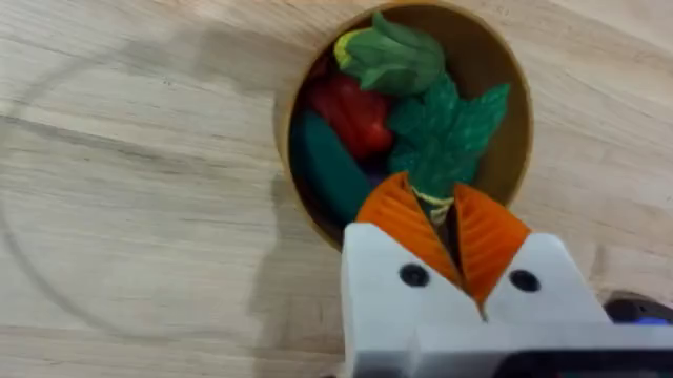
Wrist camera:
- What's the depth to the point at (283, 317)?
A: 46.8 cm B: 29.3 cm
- B
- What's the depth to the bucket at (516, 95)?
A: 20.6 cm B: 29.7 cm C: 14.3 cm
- A
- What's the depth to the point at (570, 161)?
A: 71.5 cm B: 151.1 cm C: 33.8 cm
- C
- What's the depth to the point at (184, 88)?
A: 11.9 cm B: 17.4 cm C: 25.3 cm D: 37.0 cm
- C
